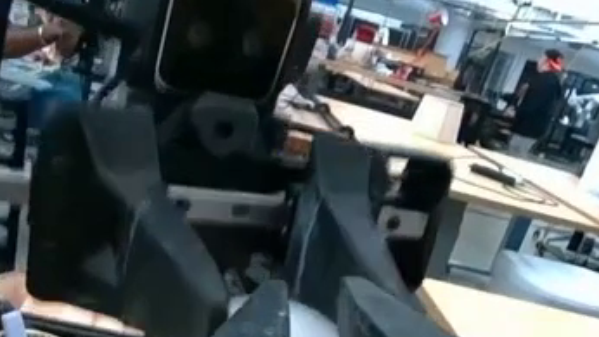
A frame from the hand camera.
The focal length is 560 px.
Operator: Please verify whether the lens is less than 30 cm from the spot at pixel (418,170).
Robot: yep
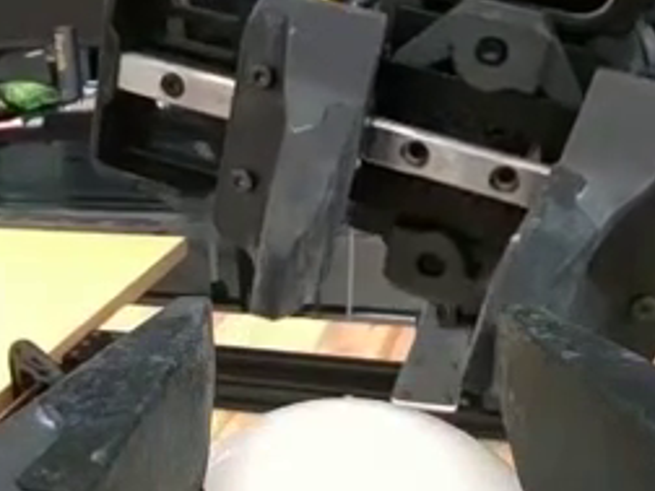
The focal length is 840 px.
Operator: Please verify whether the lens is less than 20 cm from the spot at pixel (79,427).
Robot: yep
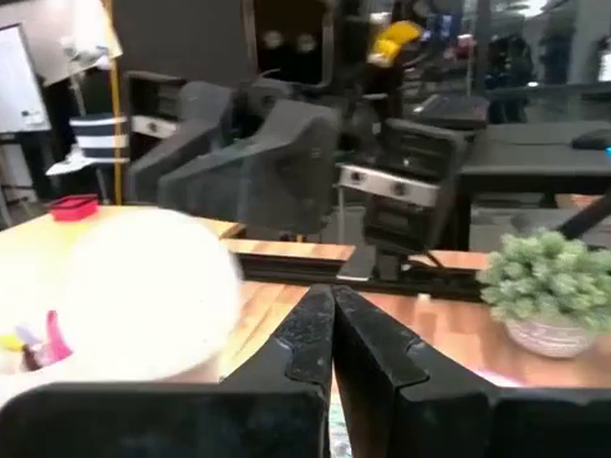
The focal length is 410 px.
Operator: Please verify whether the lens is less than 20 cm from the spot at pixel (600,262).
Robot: nope
